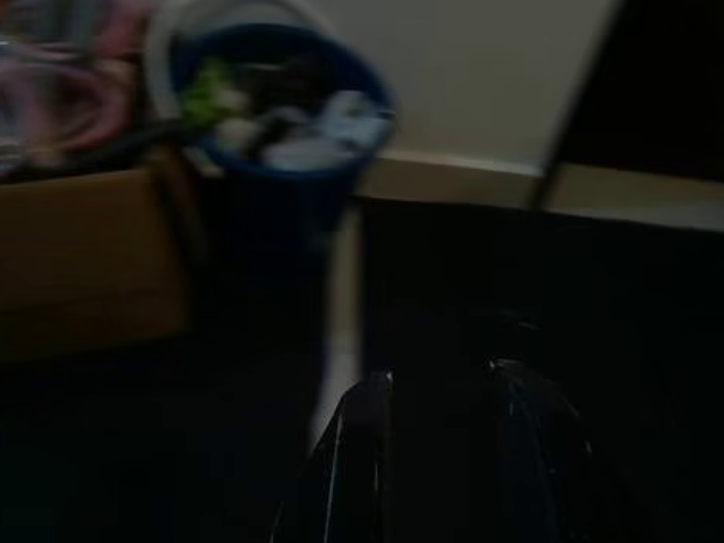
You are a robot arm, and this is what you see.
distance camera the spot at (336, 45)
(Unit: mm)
907mm
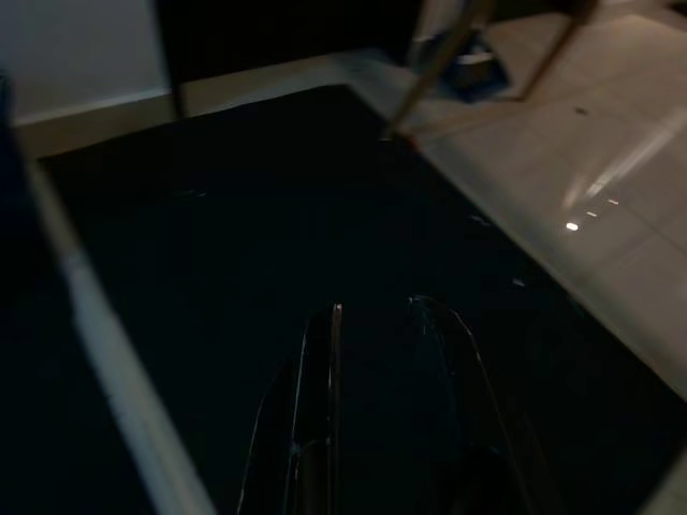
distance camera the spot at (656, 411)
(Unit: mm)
878mm
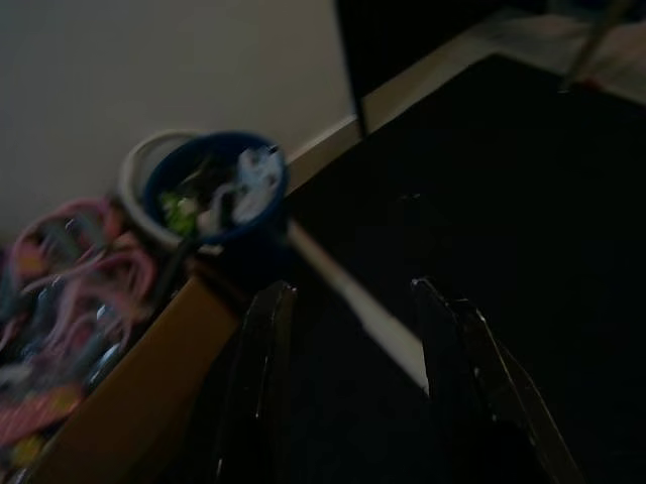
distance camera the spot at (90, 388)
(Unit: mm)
604mm
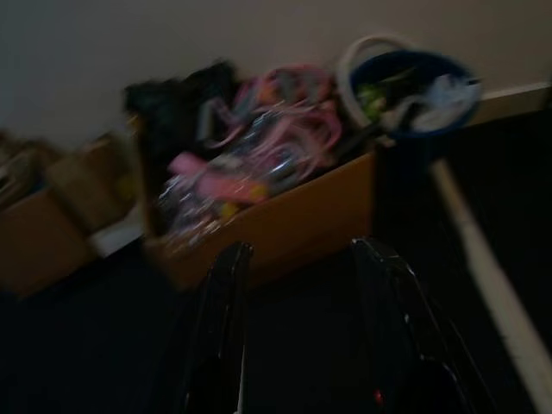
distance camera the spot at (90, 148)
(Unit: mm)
913mm
